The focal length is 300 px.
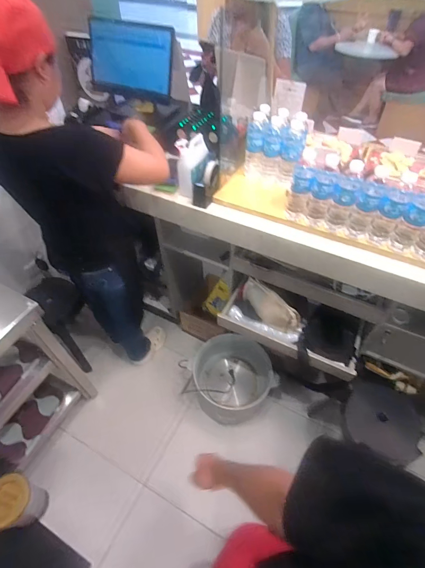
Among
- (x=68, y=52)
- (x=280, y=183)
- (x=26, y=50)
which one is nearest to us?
(x=26, y=50)

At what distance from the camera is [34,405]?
1.363 metres

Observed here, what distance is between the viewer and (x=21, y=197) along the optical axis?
104.0 centimetres

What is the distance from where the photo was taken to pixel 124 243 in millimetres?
1356

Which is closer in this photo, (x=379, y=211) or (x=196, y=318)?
(x=379, y=211)

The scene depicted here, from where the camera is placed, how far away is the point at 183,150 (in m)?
0.977

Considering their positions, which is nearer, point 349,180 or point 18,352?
point 349,180

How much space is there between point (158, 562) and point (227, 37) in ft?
7.639

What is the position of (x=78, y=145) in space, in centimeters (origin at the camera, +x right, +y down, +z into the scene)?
(-49.8, -51.4, 113.4)

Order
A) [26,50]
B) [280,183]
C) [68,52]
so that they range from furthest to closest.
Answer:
[68,52]
[280,183]
[26,50]

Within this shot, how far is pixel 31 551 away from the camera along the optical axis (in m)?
1.378

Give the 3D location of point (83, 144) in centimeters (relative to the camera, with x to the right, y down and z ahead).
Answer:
(-48.4, -52.4, 114.9)

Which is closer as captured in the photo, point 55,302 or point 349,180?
point 349,180

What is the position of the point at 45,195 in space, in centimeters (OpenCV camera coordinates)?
(-60.0, -32.0, 109.8)

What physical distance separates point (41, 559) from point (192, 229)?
1639mm

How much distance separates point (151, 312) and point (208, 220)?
0.853m

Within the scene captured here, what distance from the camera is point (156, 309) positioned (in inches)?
70.00

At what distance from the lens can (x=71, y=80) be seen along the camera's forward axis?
1.482m

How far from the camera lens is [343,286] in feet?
3.566

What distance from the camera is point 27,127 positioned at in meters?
0.787

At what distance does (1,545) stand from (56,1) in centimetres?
239.9

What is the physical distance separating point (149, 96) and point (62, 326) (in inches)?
42.90

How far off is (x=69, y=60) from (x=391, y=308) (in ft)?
5.717
